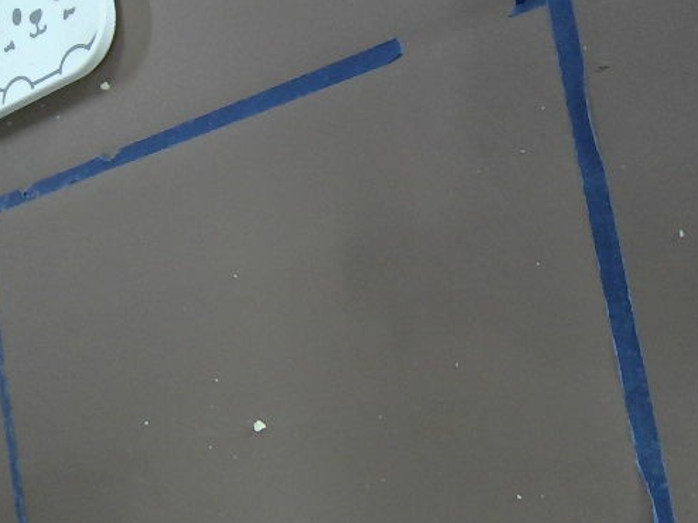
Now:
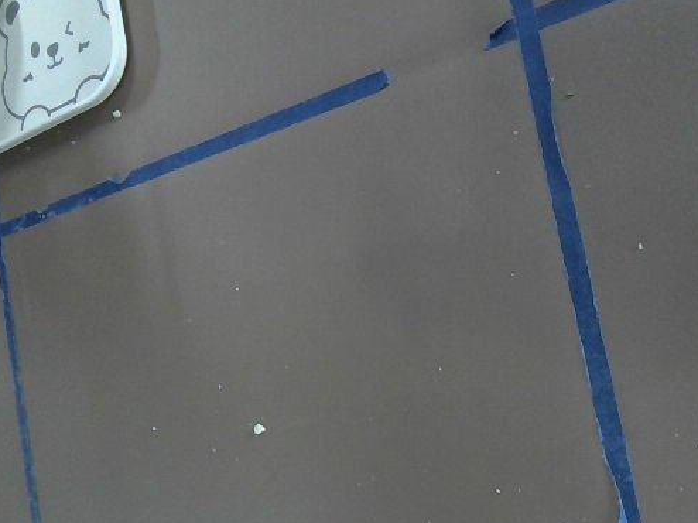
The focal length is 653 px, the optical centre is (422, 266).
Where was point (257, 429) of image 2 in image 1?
[257, 425]
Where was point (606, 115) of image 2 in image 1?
[645, 89]
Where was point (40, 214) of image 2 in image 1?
[23, 193]
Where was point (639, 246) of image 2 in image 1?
[680, 234]
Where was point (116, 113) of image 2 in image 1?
[104, 85]
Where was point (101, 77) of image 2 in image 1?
[87, 46]
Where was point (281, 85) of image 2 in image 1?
[284, 55]
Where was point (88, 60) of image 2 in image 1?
[74, 27]
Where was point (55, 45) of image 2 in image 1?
[39, 12]
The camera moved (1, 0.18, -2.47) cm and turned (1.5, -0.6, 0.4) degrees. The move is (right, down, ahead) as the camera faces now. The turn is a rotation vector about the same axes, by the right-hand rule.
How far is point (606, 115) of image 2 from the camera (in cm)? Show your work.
Same point in image 1: (645, 89)
Lens distortion: small
Corrected for the turn = (645, 89) rotated by (-1.5, 0.6, -0.4) degrees = (650, 105)
Parallax in x = 650 - 606 = 44 px
Pixels from centre = 650 - 422 = 228 px
Depth = (focal length * move right - pixels from centre * move ahead) / parallax = (653 * 1 - 228 * (-2.47)) / 44 = (653 - (-563.16)) / 44 = 1216.16 / 44 = 27.6 cm
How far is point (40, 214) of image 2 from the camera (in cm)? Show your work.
Same point in image 1: (23, 193)
Lens distortion: small
Corrected for the turn = (23, 193) rotated by (-1.5, 0.6, -0.4) degrees = (33, 213)
Parallax in x = 33 - 40 = -7 px, too small to triangulate
Depth by eye ~ 44.0 cm
